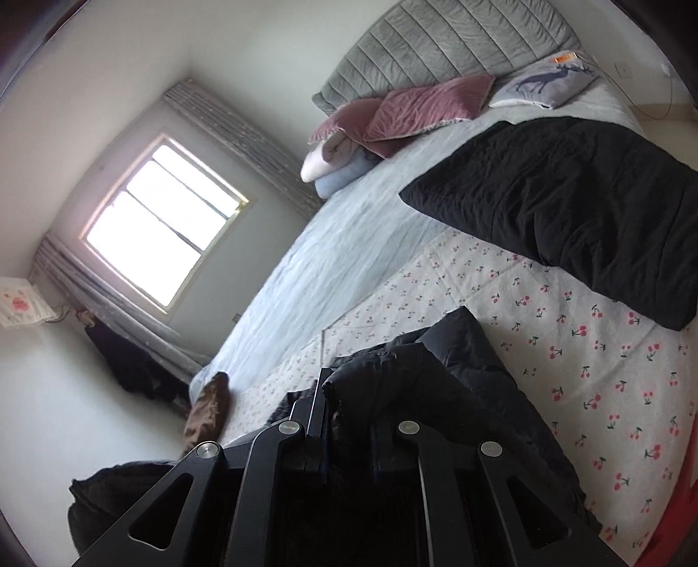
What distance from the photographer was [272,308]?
3.475ft

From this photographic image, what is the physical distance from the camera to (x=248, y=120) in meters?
2.066

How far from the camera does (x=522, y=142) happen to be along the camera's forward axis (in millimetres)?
349

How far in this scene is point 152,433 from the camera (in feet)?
4.394

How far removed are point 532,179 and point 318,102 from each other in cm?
187.1

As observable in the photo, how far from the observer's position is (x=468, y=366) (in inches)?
8.84

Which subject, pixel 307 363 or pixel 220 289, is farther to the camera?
pixel 220 289

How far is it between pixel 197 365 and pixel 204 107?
95.09 inches

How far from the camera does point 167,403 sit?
1.681 m

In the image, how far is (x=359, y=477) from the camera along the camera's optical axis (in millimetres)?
79

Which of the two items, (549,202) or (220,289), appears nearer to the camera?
(549,202)

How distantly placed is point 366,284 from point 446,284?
0.219 m

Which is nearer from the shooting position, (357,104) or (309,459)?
(309,459)

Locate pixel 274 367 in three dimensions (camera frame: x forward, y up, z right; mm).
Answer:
(683, -164, -205)

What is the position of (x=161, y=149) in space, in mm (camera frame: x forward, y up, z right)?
(1824, 1552, -1891)

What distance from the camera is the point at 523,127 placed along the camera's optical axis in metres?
0.367

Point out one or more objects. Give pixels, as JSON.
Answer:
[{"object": "black jacket", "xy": [458, 384]}]

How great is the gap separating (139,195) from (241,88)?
1.368 metres
